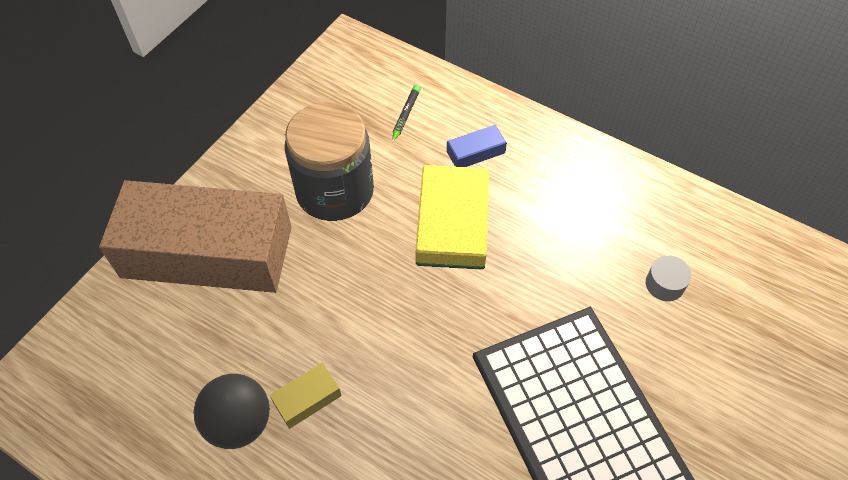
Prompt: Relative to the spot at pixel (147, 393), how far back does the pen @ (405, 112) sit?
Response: about 17.2 centimetres

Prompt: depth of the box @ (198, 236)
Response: about 77.1 centimetres

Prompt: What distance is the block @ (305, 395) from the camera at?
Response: about 72.9 centimetres

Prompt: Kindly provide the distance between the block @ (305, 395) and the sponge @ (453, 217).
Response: about 23.8 centimetres

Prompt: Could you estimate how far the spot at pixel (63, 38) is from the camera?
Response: about 225.8 centimetres

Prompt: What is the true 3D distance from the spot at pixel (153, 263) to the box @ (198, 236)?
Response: about 5.6 centimetres

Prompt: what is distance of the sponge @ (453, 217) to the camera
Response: about 82.2 centimetres

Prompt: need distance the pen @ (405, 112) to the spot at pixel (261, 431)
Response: about 41.0 centimetres

